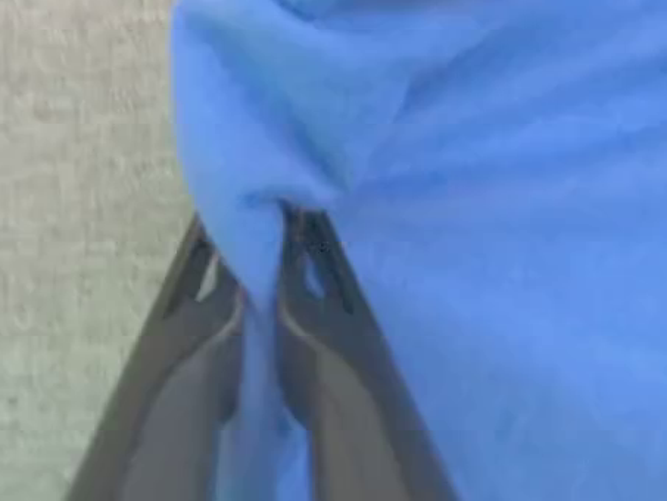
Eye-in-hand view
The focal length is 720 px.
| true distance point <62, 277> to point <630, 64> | 101 millimeters |
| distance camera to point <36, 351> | 124 millimeters |
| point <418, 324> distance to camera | 115 millimeters |
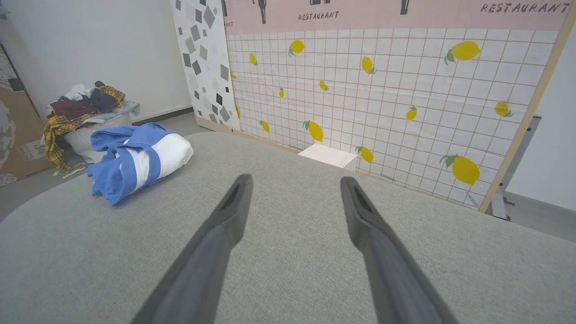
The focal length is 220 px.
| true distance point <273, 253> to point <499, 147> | 764 millimeters |
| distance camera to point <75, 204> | 383 millimeters |
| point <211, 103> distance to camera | 1517 millimeters |
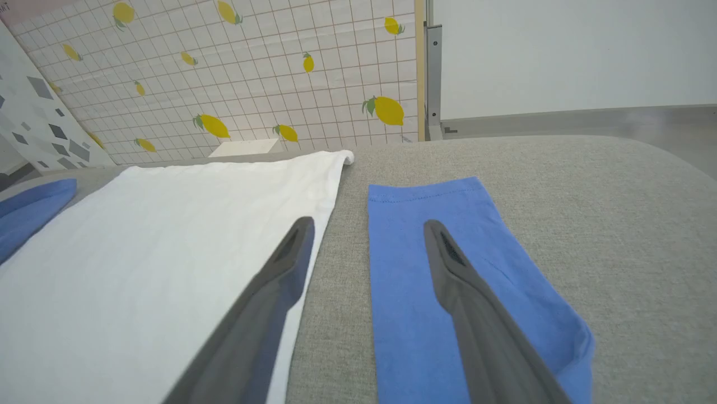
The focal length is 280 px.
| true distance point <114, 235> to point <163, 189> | 75 millimeters |
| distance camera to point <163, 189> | 330 millimeters |
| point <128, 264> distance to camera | 238 millimeters |
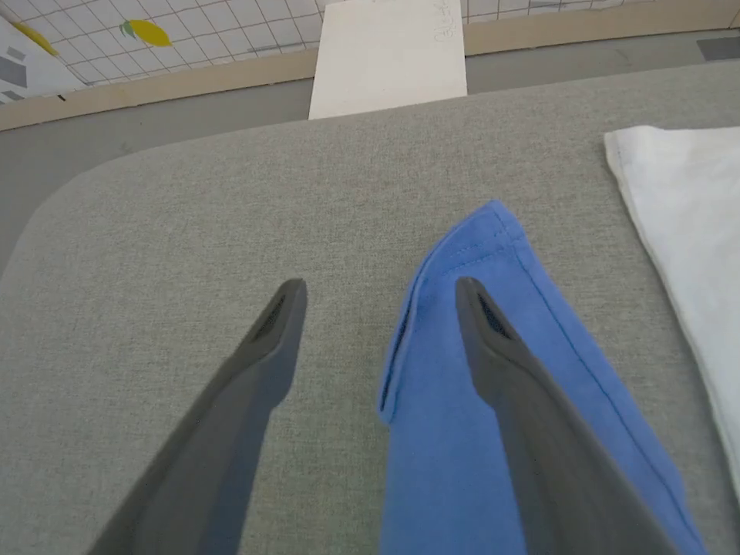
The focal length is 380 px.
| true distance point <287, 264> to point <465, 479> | 119 millimeters |
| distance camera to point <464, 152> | 190 millimeters |
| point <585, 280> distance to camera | 149 millimeters |
